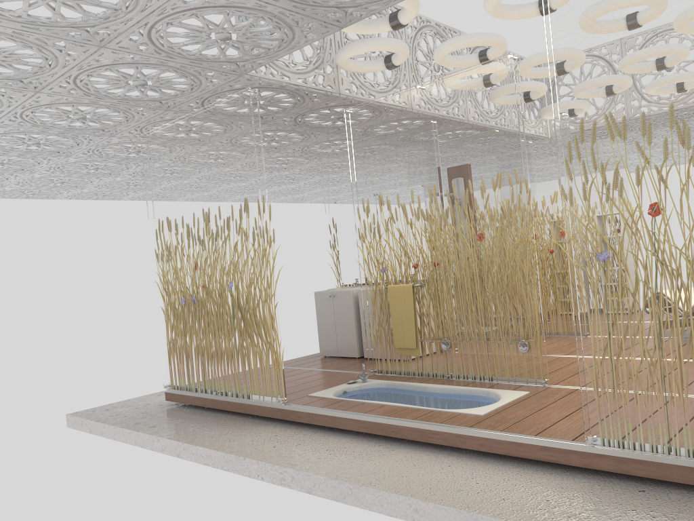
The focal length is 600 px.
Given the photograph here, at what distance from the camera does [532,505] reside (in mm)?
2930

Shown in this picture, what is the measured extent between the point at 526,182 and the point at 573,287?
1.72 m

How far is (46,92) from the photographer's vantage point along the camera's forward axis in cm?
513

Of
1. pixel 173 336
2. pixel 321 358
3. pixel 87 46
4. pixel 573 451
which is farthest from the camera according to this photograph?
pixel 321 358

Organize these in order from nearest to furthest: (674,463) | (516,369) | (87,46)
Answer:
(674,463), (87,46), (516,369)

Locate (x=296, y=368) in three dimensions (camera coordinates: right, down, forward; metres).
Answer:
(-0.56, 1.19, 6.64)

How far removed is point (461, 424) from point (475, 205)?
6.25 ft

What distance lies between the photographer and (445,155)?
514 cm

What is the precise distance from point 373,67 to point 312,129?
1.59 m

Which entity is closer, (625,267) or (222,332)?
(625,267)

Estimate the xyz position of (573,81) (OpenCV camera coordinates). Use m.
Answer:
(1.18, -0.93, 3.13)

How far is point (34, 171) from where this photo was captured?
839 centimetres

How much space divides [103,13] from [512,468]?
3713 millimetres

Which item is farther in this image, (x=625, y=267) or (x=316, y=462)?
(x=316, y=462)

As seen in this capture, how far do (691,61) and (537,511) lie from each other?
221 cm

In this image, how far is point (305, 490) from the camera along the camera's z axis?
3722mm

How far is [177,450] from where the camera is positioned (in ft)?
15.5

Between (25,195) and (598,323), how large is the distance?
10.0m

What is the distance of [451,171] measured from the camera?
5120 millimetres

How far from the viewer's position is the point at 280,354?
4953 millimetres

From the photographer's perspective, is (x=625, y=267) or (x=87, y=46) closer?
(x=625, y=267)

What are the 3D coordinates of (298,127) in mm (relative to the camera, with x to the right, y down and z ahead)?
(-586, -1603, 7271)
